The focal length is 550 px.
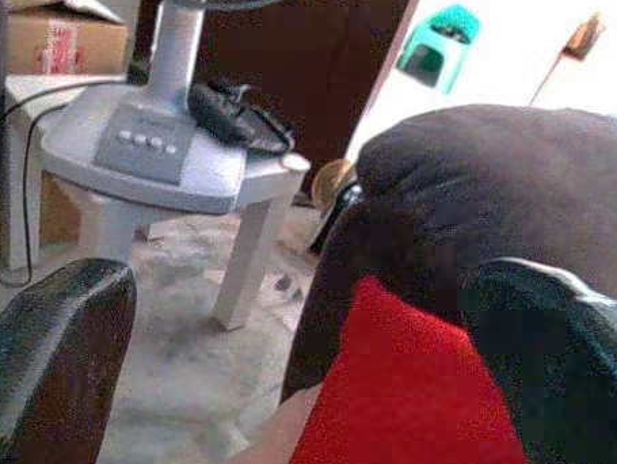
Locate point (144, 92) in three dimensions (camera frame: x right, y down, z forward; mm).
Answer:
(-224, -190, 727)

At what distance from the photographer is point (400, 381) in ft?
1.311

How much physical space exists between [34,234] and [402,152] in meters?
0.718

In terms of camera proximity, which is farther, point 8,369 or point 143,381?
point 143,381

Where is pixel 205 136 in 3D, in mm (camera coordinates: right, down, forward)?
(-136, -126, 708)

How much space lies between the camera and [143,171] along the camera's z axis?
0.617m

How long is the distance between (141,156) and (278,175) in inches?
9.74

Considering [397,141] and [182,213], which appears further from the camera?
[182,213]

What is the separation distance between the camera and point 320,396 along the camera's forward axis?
454 mm

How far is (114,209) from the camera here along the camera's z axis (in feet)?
2.084

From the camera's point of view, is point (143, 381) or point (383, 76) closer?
point (143, 381)

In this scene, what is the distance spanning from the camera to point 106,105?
698 mm

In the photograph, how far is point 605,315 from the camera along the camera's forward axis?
7.6cm

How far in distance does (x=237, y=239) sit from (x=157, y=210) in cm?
27.2

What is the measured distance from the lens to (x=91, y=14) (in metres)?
0.885

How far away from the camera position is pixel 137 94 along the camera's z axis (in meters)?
0.728

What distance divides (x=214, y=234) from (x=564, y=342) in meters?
1.181

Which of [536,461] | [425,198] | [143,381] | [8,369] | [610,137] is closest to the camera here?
[8,369]

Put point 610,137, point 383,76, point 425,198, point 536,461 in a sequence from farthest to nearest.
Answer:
point 383,76
point 610,137
point 425,198
point 536,461

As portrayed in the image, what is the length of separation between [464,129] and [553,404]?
41.6 cm

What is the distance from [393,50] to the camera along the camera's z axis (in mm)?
1260

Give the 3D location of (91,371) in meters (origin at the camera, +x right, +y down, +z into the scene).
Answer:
(-0.032, 0.020, 0.077)

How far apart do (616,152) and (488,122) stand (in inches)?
7.63
